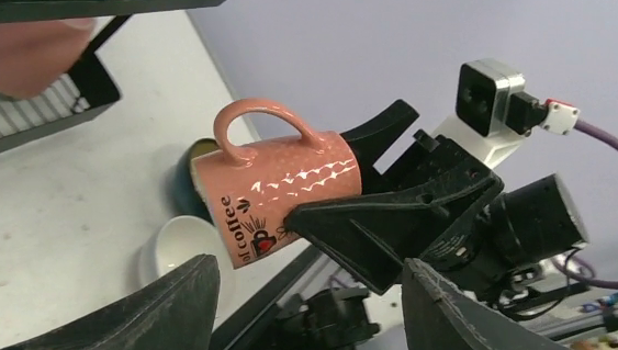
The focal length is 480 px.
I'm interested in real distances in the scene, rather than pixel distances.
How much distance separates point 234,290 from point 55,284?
0.247 m

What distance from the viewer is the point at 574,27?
72.1 centimetres

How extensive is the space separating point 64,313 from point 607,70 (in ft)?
2.603

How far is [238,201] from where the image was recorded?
0.831 ft

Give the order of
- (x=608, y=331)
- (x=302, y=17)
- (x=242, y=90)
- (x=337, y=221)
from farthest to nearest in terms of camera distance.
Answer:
(x=242, y=90) > (x=302, y=17) > (x=608, y=331) > (x=337, y=221)

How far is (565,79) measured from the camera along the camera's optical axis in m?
0.739

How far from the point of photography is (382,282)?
0.937 feet

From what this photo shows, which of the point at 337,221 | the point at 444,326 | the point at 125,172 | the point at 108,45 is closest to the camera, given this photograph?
the point at 444,326

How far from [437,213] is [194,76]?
611 mm

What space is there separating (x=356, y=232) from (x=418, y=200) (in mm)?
41

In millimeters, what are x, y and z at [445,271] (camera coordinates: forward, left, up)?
(354, -104, -74)

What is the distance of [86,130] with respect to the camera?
561 mm

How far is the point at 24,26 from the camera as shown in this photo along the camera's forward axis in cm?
42.0

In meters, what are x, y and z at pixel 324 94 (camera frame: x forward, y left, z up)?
(0.875, -0.029, 0.144)

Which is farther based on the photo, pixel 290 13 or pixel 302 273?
pixel 290 13

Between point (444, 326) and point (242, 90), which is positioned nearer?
point (444, 326)

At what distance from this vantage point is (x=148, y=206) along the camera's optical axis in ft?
1.920

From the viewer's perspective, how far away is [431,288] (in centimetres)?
10.9

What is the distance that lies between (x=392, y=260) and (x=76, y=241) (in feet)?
1.142

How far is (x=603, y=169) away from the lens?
2.489ft

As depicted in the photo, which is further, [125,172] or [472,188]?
[125,172]

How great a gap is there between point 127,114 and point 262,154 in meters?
0.421

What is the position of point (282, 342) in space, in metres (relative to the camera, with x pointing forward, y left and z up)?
(0.631, 0.035, -0.228)
